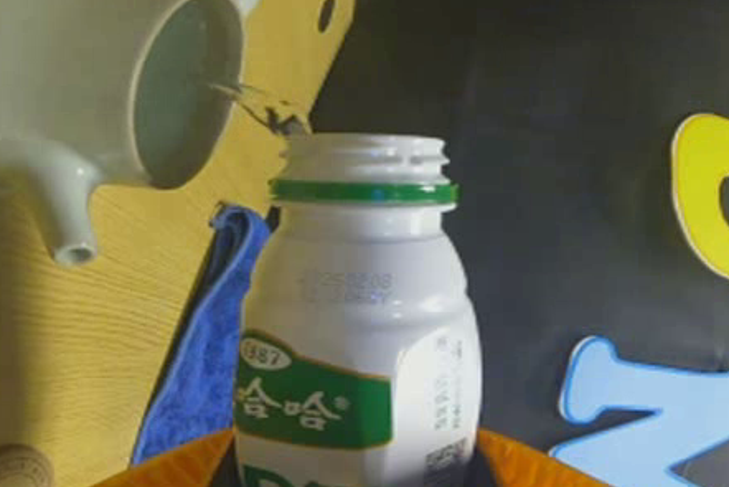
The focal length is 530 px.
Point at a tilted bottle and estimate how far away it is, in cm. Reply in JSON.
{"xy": [358, 382], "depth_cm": 9.7}
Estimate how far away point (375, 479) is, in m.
0.102
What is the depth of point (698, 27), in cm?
55.9
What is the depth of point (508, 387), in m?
0.486
